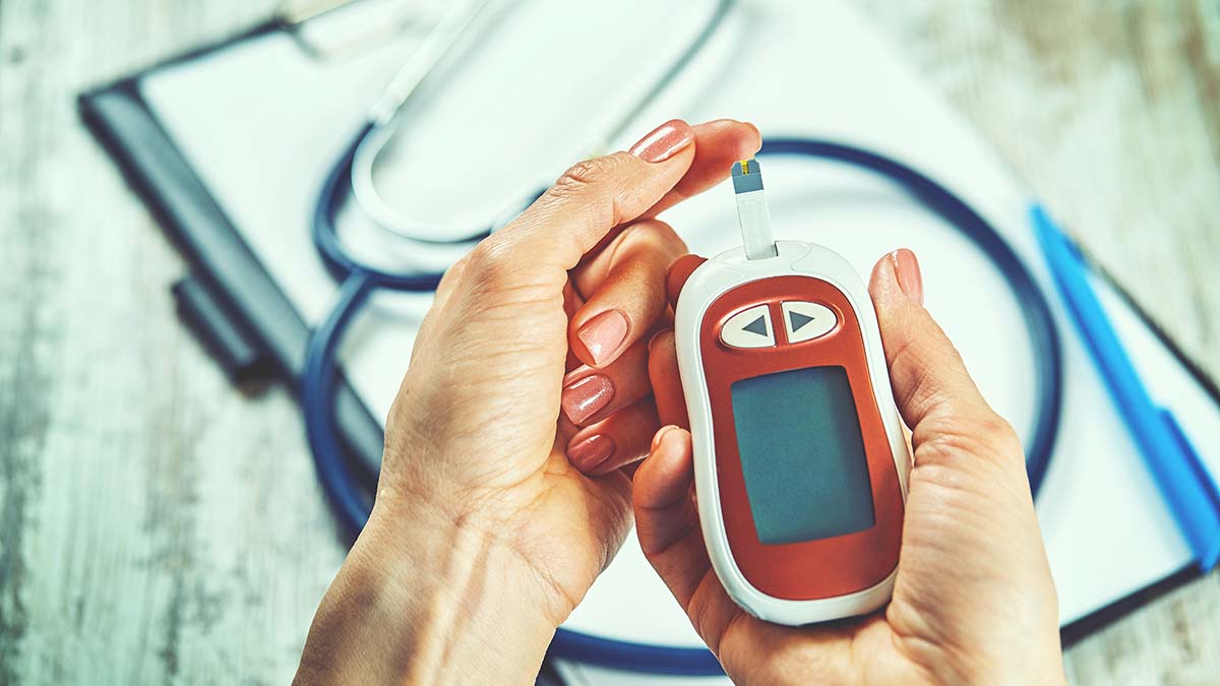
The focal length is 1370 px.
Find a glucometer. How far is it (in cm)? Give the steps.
Location: (792, 424)
Opposite edges: (748, 160), (825, 618)
Size in the image = √((825 − 748)² + (618 − 160)²) = 464 px
Physical size ≈ 11.5 cm
Depth = focal length × physical size / size in the image = 1370 × 11.5 / 464 = 34.0 cm
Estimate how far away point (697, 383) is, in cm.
34.7
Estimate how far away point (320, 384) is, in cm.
42.2
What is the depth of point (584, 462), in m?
0.387
